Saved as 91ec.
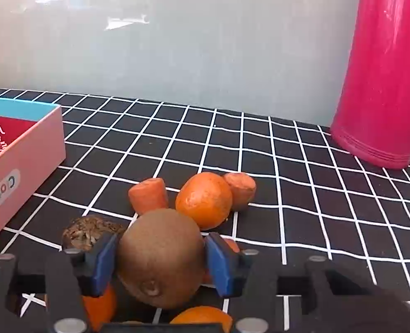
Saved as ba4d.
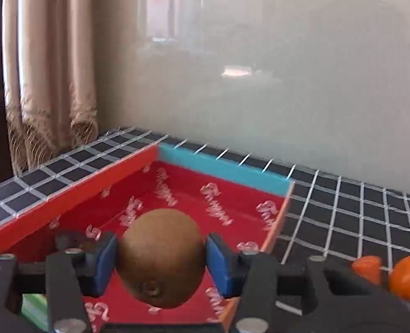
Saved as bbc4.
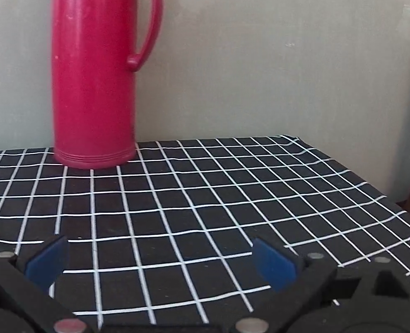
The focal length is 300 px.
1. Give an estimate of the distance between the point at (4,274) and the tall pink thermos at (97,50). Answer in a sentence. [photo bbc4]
The actual distance between the point at (4,274) and the tall pink thermos at (97,50) is close to 35.2 cm.
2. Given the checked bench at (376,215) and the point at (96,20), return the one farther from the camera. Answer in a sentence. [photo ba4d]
Between the checked bench at (376,215) and the point at (96,20), the one lying at greater depth is the point at (96,20).
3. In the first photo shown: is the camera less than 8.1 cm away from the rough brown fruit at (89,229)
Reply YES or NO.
NO
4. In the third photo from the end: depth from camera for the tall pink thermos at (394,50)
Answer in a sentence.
As far as I can tell, the tall pink thermos at (394,50) is 29.0 cm from the camera.
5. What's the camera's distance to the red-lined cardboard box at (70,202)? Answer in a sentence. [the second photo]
Along the camera's viewing axis, the red-lined cardboard box at (70,202) is 24.3 cm out.
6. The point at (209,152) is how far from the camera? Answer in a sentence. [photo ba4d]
The point at (209,152) appears at a camera distance of 49.4 cm.
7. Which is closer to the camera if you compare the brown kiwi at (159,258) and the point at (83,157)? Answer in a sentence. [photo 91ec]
Depth-wise, of the brown kiwi at (159,258) and the point at (83,157), the nearer is the brown kiwi at (159,258).
